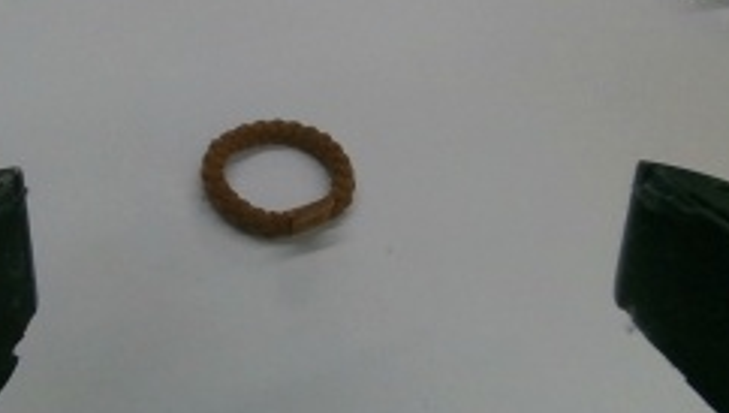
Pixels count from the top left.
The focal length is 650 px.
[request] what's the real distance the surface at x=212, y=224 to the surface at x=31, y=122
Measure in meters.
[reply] It's about 0.081 meters.
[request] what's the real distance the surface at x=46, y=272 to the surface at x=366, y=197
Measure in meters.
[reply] It's about 0.107 meters.
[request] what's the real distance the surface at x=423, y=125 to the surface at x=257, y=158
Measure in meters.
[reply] It's about 0.071 meters.
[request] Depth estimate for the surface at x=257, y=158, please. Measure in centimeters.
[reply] Close to 23.0 centimeters.
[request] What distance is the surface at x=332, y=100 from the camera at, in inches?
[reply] The surface at x=332, y=100 sits about 10.3 inches away.
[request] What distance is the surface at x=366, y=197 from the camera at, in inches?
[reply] Somewhere near 9.0 inches.
